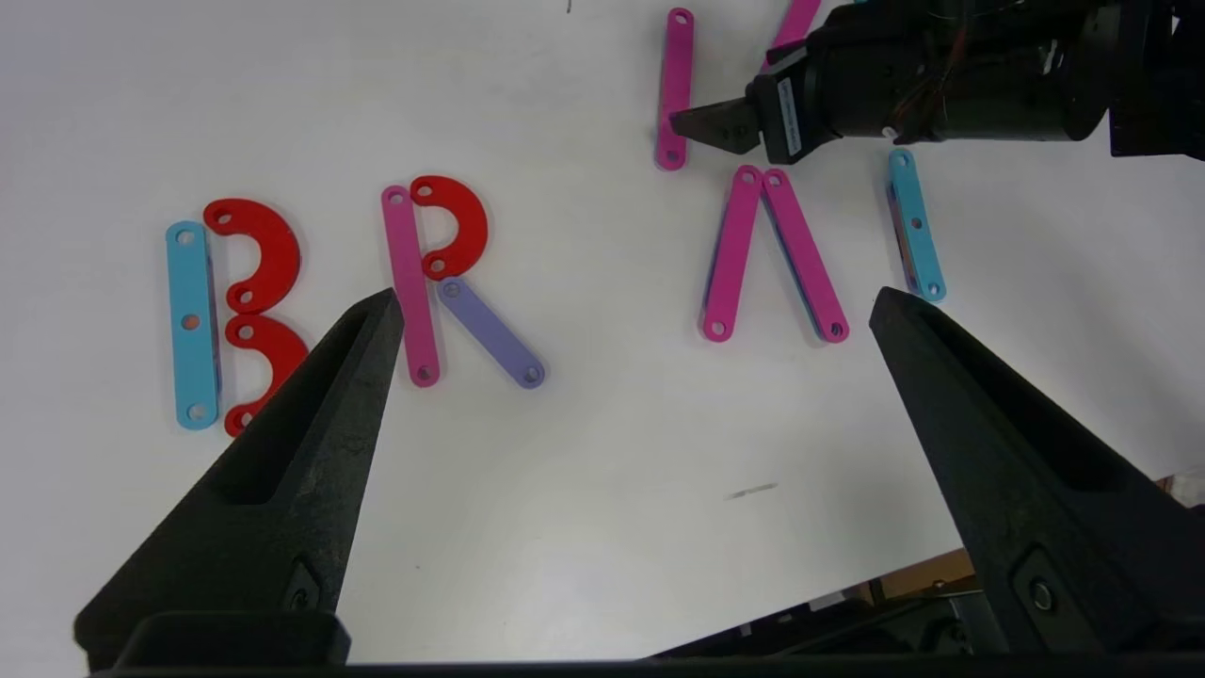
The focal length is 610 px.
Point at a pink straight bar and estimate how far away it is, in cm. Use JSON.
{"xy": [810, 271], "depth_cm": 42.1}
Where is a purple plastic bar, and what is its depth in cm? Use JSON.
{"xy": [483, 323], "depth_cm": 37.5}
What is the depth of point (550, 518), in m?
0.362
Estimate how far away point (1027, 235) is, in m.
0.475
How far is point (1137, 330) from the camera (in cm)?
47.4
